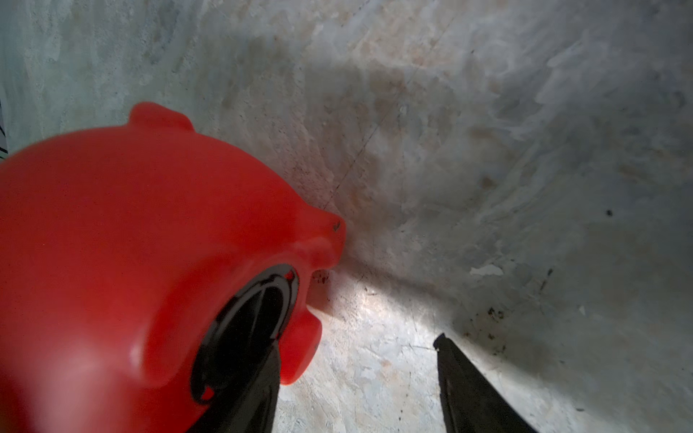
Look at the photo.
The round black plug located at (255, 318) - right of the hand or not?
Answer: No
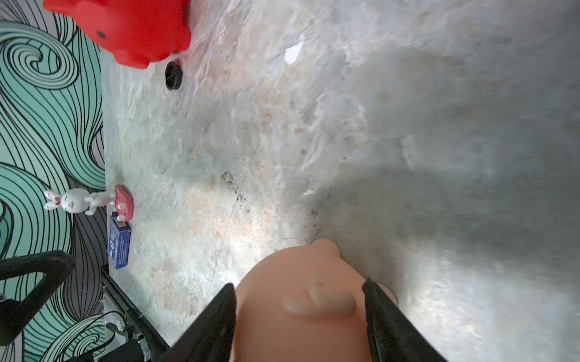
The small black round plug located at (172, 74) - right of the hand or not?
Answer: No
